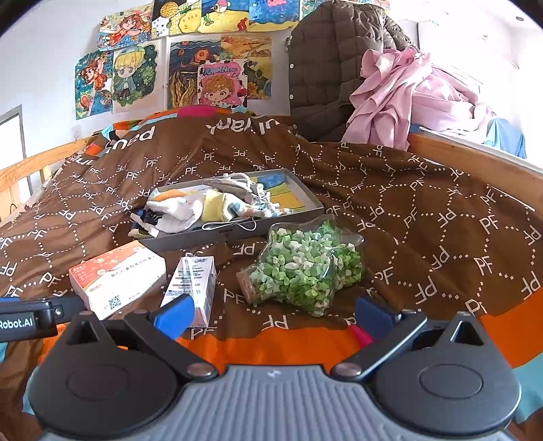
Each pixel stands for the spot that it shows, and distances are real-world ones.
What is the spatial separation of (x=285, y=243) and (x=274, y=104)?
1.072 meters

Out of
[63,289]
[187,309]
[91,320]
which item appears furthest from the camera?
[63,289]

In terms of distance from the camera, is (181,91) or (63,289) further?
(181,91)

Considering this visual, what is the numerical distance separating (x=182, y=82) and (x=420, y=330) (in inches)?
52.78

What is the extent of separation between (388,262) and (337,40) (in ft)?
2.712

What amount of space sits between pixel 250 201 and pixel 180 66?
106.5 centimetres

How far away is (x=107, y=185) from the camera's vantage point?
565 mm

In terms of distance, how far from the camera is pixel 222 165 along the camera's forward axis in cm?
68.9

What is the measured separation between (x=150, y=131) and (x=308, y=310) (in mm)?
785

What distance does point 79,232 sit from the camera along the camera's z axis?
14.93 inches

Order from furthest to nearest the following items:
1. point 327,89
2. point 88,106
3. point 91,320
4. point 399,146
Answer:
point 88,106, point 327,89, point 399,146, point 91,320

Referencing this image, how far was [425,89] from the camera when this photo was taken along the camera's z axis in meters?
0.509

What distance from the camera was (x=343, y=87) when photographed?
28.31 inches

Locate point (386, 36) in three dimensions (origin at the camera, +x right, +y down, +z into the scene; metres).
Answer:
(0.429, -0.765, 0.668)

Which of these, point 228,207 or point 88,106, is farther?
point 88,106

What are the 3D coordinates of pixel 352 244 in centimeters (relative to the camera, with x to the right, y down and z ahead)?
(10.0, 1.2, 31.7)

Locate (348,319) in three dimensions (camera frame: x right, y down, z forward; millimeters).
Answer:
(86, 98, 276)

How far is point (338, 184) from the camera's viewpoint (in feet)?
1.885

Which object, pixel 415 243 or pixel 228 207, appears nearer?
pixel 415 243

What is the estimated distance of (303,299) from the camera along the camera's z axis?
29.3 cm

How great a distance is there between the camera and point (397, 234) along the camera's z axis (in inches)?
15.17

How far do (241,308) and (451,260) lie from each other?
0.922ft

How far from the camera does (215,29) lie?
0.922m
